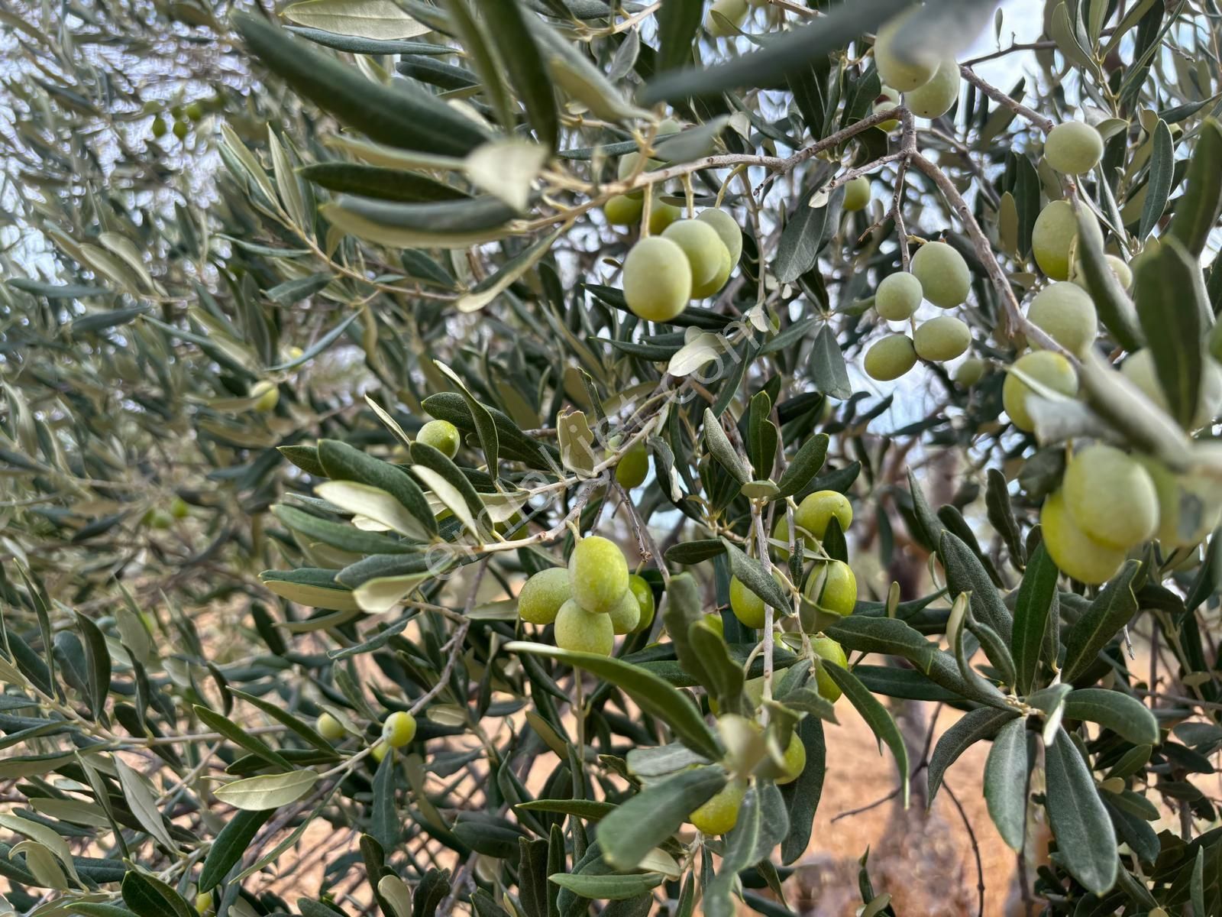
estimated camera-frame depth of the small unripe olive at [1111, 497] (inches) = 8
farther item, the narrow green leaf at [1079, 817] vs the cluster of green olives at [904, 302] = cluster of green olives
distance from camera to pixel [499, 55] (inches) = 9
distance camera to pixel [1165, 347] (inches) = 8
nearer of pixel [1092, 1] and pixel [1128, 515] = pixel [1128, 515]
